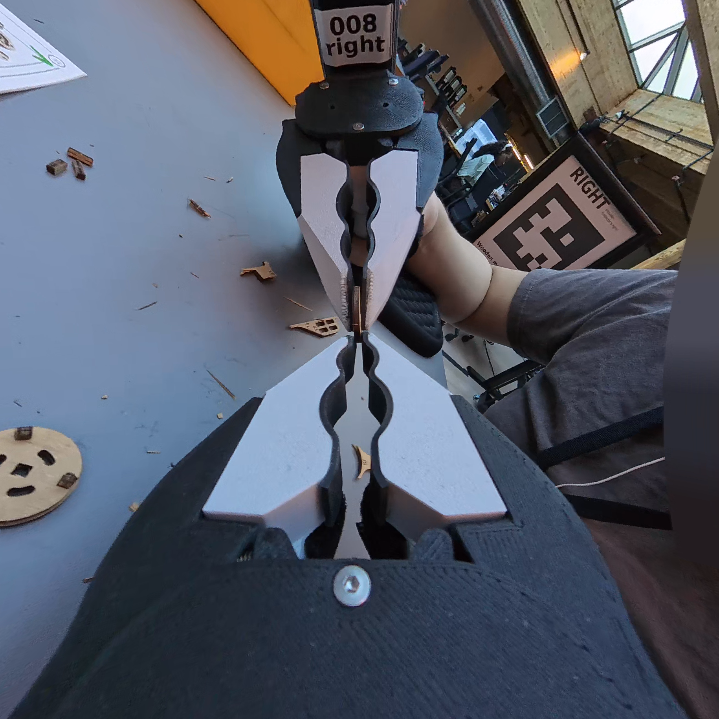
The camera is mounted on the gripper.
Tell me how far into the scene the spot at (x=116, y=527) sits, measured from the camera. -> 9.7 centimetres
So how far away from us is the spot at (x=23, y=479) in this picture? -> 8.4 centimetres
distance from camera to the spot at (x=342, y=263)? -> 14.8 centimetres
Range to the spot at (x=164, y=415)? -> 12.3 centimetres
